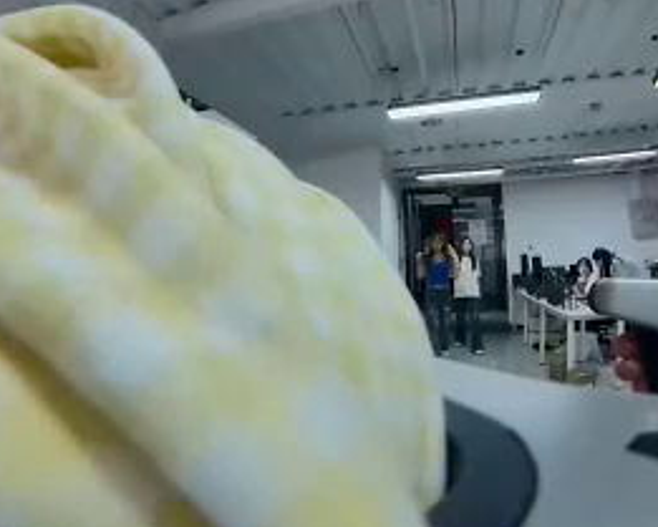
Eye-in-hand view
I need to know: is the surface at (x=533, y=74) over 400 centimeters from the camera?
No
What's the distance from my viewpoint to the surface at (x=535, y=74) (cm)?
Roughly 301.8 centimeters.
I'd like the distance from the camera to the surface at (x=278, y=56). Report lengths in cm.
The depth is 269.4 centimeters.
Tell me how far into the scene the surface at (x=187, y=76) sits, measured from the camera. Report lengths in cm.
It's about 254.5 centimeters away.
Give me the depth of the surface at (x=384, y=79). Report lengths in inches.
It's about 122.8 inches away.
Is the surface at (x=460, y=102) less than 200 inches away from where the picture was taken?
Yes
